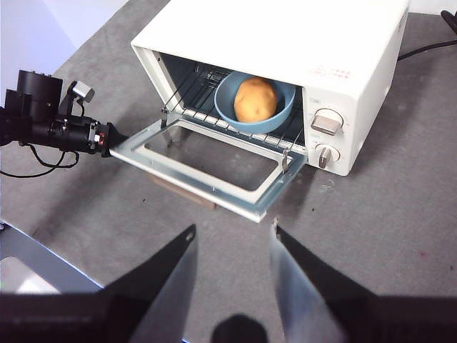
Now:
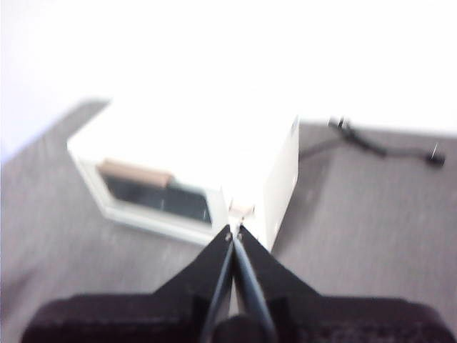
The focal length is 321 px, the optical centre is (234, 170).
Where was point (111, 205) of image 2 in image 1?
[177, 109]
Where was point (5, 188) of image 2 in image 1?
hidden
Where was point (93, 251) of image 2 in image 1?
[163, 154]
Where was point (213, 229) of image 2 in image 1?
[287, 144]
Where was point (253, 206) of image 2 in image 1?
[340, 124]
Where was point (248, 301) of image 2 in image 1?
on the gripper
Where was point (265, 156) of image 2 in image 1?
[365, 60]
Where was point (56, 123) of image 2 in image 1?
[114, 12]
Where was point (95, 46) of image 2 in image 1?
out of view
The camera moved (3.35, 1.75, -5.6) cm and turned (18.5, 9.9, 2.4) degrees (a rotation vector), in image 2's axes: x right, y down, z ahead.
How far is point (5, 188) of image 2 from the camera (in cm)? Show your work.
In image 1: hidden, so can't triangulate
Depth ≈ 81.8 cm
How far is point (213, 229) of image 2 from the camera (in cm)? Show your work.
In image 1: (287, 144)
Lens distortion: small
Without the rotation = (287, 144) rotated by (-18.5, -9.9, -2.4) degrees = (232, 248)
Parallax in x = 232 − 213 = 19 px
Pixels from centre = 232 − 234 = -2 px
Depth = (focal length × move right − pixels from centre × move ahead) ÷ parallax = (321 × 3.35 − (-2) × (-5.6)) ÷ 19 = (1075.35 − 11.2) ÷ 19 = 1064.15 ÷ 19 = 56.0 cm
